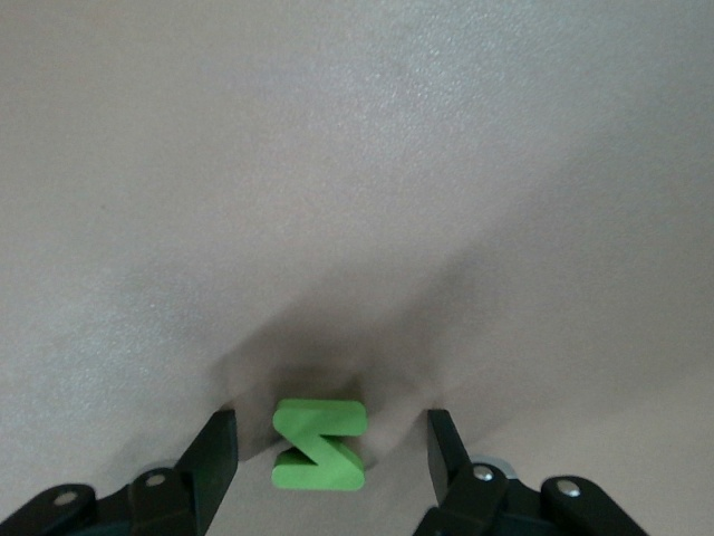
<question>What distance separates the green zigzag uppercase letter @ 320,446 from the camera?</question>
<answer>145 mm</answer>
